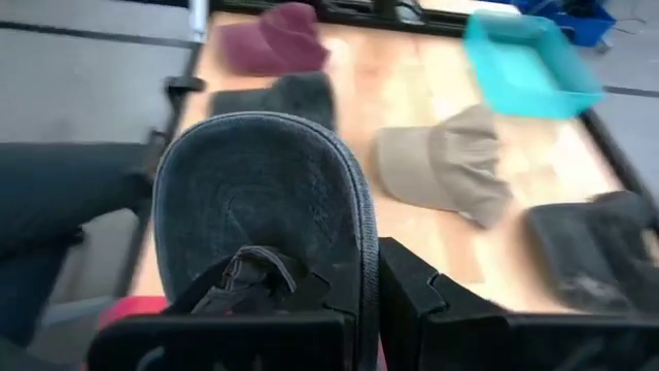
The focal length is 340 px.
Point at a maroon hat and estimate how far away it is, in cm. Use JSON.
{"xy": [271, 46], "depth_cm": 58.3}
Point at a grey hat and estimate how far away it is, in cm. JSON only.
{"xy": [262, 184], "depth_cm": 15.2}
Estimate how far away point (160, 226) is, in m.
0.16
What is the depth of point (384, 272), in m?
0.08
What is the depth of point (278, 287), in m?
0.15
